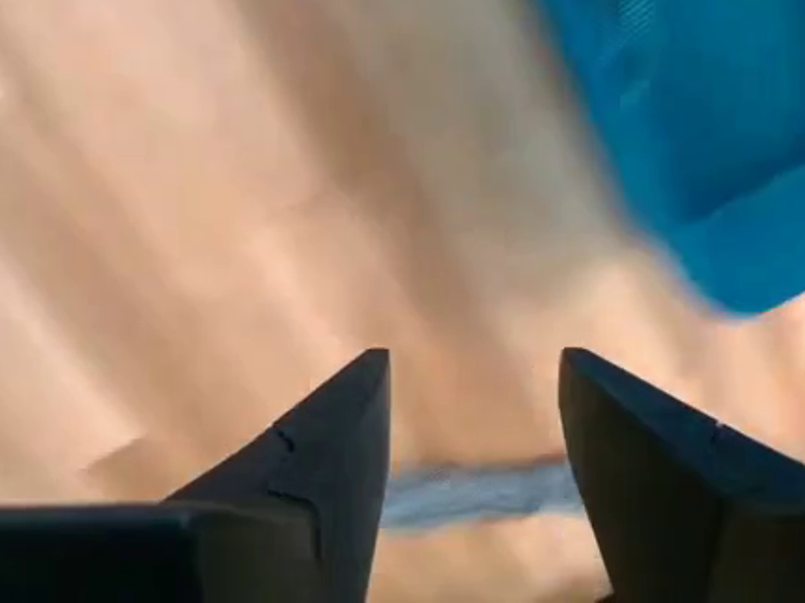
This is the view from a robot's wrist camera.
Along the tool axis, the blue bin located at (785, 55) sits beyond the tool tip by 16 cm.
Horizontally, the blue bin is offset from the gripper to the right.
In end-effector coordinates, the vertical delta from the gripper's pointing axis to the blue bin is 5 cm up.
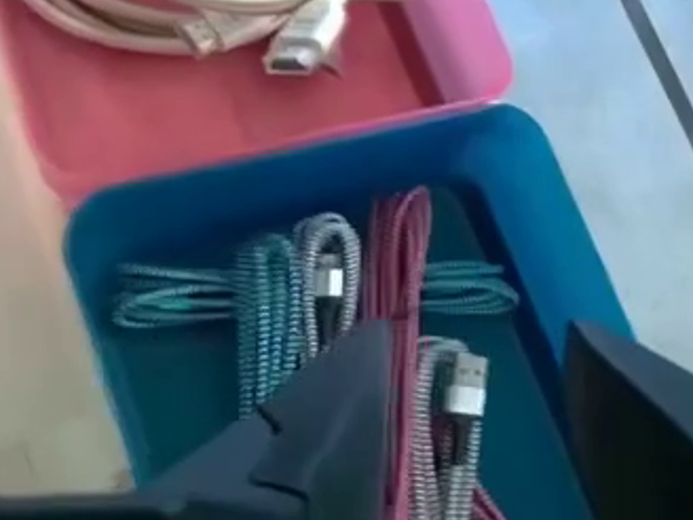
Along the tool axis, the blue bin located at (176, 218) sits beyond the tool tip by 13 cm.
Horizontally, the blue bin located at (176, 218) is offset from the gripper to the left.
